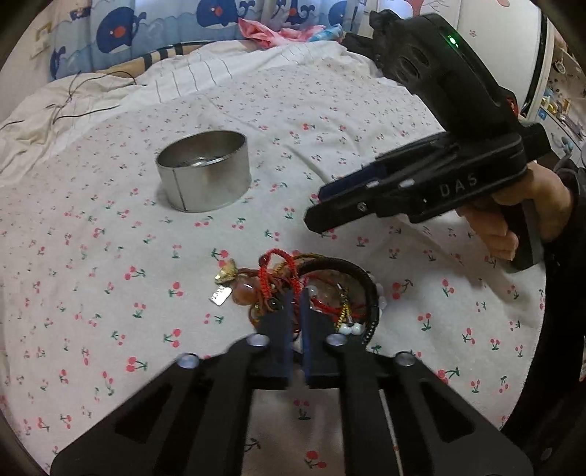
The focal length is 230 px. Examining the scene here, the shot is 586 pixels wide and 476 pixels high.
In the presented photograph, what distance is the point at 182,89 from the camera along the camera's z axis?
464 mm

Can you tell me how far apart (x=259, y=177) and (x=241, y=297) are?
0.137m

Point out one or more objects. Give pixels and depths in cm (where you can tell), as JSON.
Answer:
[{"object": "rumpled white duvet", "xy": [73, 106]}, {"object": "gold charm", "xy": [226, 275], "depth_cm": 16.2}]

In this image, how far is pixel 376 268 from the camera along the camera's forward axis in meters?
0.172

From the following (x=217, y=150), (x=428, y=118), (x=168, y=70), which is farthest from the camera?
(x=168, y=70)

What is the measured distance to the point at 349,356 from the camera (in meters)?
0.069

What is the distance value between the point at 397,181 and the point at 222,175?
151 millimetres

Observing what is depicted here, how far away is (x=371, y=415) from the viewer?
0.140 feet

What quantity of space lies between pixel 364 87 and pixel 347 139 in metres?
0.371

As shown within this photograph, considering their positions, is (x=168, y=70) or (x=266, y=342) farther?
(x=168, y=70)

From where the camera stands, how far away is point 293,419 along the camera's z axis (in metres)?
0.093

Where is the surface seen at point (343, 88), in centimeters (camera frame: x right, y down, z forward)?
(13.3, -38.9, 47.8)

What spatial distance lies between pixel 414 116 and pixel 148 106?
642mm

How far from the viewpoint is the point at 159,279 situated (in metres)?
0.156

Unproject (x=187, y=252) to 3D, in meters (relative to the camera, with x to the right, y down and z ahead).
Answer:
(-0.085, 0.011, 0.172)

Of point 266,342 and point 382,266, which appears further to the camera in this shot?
point 382,266

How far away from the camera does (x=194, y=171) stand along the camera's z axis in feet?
0.578

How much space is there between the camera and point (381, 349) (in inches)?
4.91
